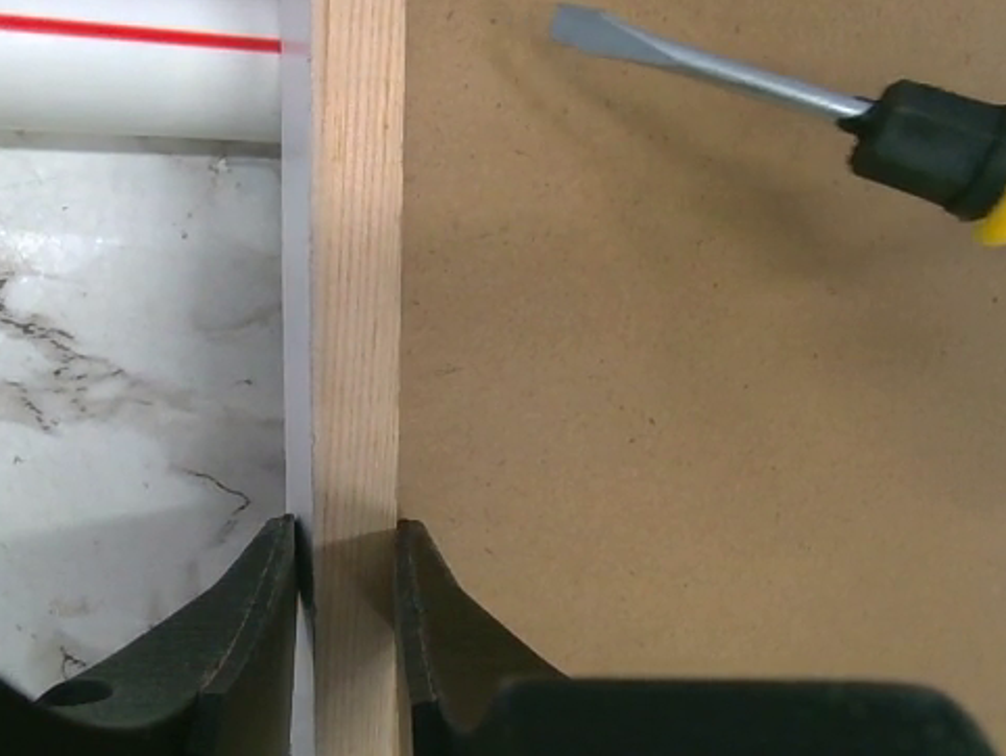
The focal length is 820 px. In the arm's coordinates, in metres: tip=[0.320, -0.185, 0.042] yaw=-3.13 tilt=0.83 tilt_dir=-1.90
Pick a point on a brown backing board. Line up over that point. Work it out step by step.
Brown backing board: pixel (723, 389)
Spot straight below the gripper: (347, 539)
Gap right in the image ~ 0.081 m
Gap up in the image ~ 0.025 m
Image right, in the arm's axes = (cos(yaw), sin(yaw)) = (cos(-3.13), sin(-3.13)) = (-1.000, -0.012)
Image up, in the arm's axes = (-sin(yaw), cos(yaw)) = (0.012, -1.000)
Move = gap right * image right + gap up * image up = 0.081 * (-1.000, -0.012) + 0.025 * (0.012, -1.000) = (-0.081, -0.026) m
Target = tip + move = (0.320, -0.185) + (-0.081, -0.026) = (0.239, -0.211) m
Distance to move = sqrt((-0.081)**2 + (-0.026)**2) = 0.085 m
Lined up to begin with (within 0.02 m)? 0.085 >= 0.02, so no
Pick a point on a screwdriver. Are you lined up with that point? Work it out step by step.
Screwdriver: pixel (959, 153)
Spot straight below the gripper: (347, 539)
Gap right in the image ~ 0.067 m
Gap up in the image ~ 0.060 m
Image right, in the arm's axes = (cos(yaw), sin(yaw)) = (cos(-3.13), sin(-3.13)) = (-1.000, -0.012)
Image up, in the arm's axes = (-sin(yaw), cos(yaw)) = (0.012, -1.000)
Move = gap right * image right + gap up * image up = 0.067 * (-1.000, -0.012) + 0.060 * (0.012, -1.000) = (-0.066, -0.061) m
Target = tip + move = (0.320, -0.185) + (-0.066, -0.061) = (0.254, -0.246) m
Distance to move = sqrt((-0.066)**2 + (-0.061)**2) = 0.090 m
Lined up (within 0.02 m)? 0.090 >= 0.02, so no
